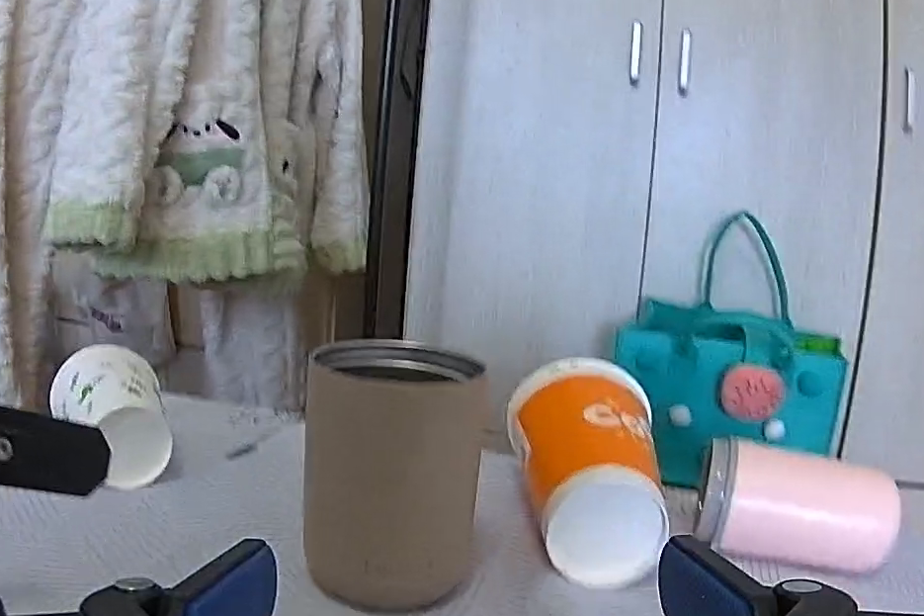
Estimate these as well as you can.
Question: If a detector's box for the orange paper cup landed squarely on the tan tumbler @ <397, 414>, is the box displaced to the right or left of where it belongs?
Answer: left

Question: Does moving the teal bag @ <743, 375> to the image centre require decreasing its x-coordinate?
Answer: yes

